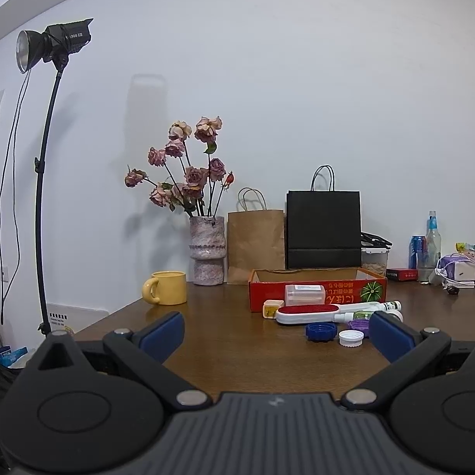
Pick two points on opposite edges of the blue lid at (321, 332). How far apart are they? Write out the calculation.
Real size ≈ 5.4 cm
Endpoints: (305, 332), (337, 332)
Size in pixels = 337 - 305 = 32 px
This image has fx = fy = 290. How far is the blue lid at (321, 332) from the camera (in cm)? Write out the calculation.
Depth = focal length * real size / size in pixels = 290 * 5.4 / 32 = 48.9 cm
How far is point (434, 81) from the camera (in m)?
1.062
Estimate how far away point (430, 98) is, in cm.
106.5
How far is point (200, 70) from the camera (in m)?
1.064
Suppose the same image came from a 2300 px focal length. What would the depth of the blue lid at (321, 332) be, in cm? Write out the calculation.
Depth = focal length * real size / size in pixels = 2300 * 5.4 / 32 = 388.1 cm
